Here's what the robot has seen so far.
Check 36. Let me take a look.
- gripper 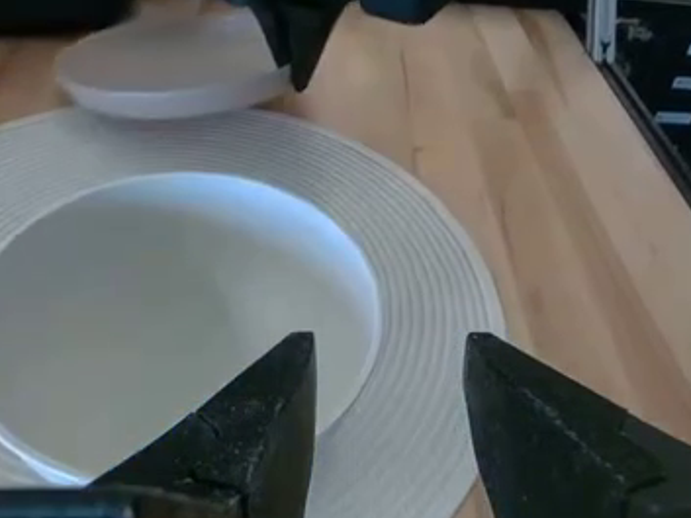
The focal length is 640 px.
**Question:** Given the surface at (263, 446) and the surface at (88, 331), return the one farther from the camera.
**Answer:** the surface at (88, 331)

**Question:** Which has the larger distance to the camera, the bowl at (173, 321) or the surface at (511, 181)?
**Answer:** the surface at (511, 181)

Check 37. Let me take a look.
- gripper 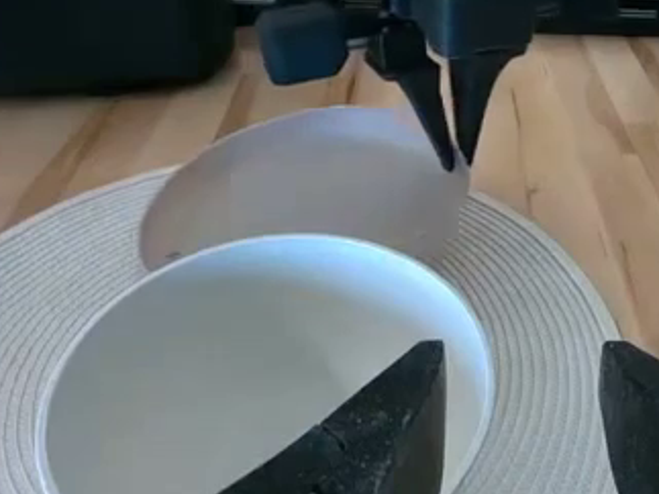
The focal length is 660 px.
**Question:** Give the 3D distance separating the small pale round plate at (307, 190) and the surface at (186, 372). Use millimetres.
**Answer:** 184mm

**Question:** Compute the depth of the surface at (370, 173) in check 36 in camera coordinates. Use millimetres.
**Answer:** 420mm

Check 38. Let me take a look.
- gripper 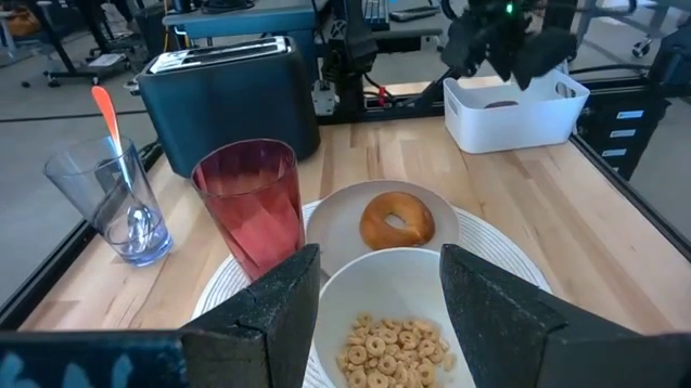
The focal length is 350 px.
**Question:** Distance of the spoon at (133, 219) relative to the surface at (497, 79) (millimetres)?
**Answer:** 759mm

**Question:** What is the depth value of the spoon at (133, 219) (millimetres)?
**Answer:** 410mm

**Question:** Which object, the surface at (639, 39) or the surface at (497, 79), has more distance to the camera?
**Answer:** the surface at (639, 39)

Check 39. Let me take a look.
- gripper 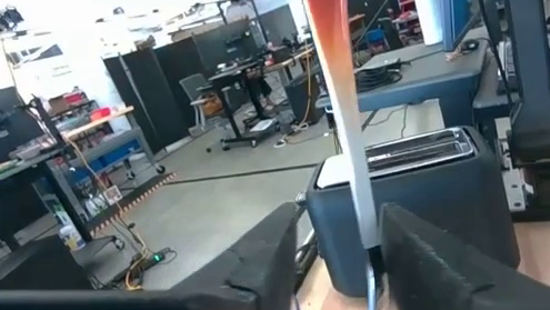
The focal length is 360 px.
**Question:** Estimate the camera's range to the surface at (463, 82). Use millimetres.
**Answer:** 817mm

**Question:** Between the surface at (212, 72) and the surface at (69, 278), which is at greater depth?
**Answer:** the surface at (212, 72)

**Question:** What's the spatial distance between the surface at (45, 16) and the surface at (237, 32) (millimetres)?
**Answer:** 2508mm

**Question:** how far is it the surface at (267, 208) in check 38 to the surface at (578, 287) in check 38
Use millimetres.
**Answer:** 318mm

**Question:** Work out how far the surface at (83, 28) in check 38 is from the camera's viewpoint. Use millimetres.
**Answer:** 4378mm

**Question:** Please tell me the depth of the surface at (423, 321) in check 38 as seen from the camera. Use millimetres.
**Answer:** 318mm

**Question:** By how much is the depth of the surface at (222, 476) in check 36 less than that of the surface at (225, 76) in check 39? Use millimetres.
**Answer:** 5140mm

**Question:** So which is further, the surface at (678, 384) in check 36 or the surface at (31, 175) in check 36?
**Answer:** the surface at (31, 175) in check 36

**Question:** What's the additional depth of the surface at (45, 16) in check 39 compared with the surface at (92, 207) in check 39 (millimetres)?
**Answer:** 1181mm

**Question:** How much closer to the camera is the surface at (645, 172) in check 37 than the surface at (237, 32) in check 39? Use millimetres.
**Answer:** 4901mm

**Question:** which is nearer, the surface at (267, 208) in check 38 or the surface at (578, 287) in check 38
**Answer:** the surface at (267, 208) in check 38

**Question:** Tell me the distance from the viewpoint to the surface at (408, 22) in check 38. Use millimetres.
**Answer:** 1028mm

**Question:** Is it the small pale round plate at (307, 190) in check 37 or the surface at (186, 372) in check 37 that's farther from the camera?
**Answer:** the small pale round plate at (307, 190) in check 37

